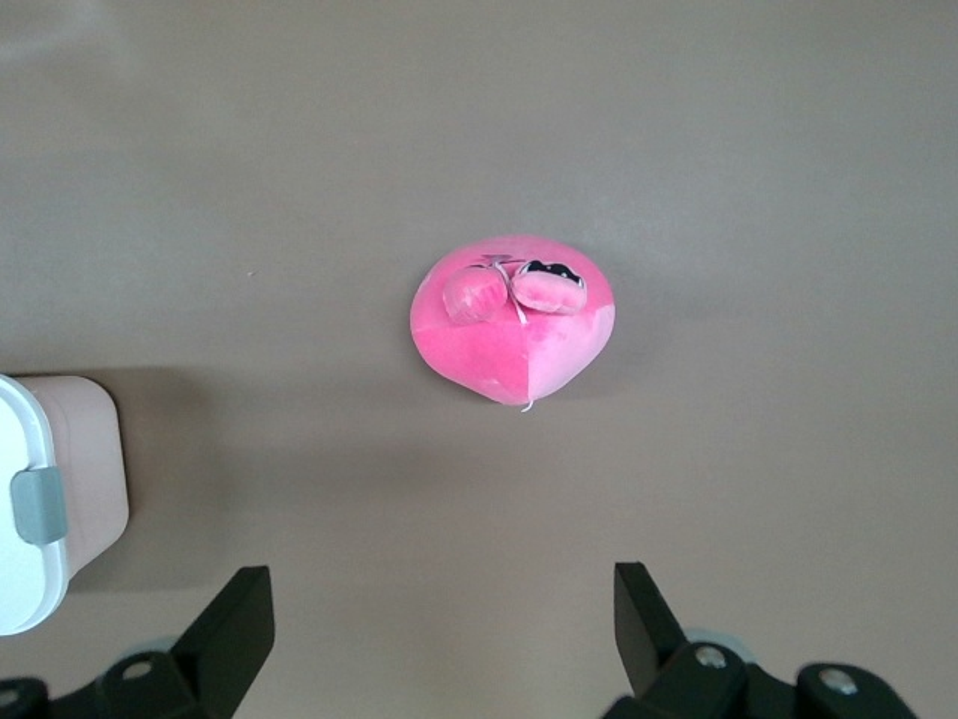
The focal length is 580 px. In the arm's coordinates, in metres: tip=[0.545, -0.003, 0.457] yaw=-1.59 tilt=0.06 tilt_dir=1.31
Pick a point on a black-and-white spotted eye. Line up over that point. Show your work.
Black-and-white spotted eye: at (533, 265)
Spot straight below the gripper: (489, 389)
Offset right in the image: about 0.037 m
Offset up in the image: about 0.104 m
Image right, in the arm's axes = (cos(yaw), sin(yaw)) = (cos(-1.59), sin(-1.59)) = (-0.019, -1.000)
Image up, in the arm's axes = (-sin(yaw), cos(yaw)) = (1.000, -0.019)
Move = offset right * image right + offset up * image up = 0.037 * (-0.019, -1.000) + 0.104 * (1.000, -0.019) = (0.103, -0.039) m
Target = tip + move = (0.545, -0.003) + (0.103, -0.039) = (0.648, -0.042) m
Distance to move = sqrt(0.103^2 + (-0.039)^2) = 0.110 m
Lined up before moving (within 0.02 m)? 0.110 >= 0.02, so no
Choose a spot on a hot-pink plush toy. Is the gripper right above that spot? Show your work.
Hot-pink plush toy: at (514, 313)
Spot straight below the gripper: (489, 389)
Offset right in the image: about 0.022 m
Offset up in the image: about 0.066 m
Image right, in the arm's axes = (cos(yaw), sin(yaw)) = (cos(-1.59), sin(-1.59)) = (-0.019, -1.000)
Image up, in the arm's axes = (-sin(yaw), cos(yaw)) = (1.000, -0.019)
Move = offset right * image right + offset up * image up = 0.022 * (-0.019, -1.000) + 0.066 * (1.000, -0.019) = (0.066, -0.023) m
Target = tip + move = (0.545, -0.003) + (0.066, -0.023) = (0.611, -0.026) m
Distance to move = sqrt(0.066^2 + (-0.023)^2) = 0.070 m
Lined up (within 0.02 m)? 0.070 >= 0.02, so no
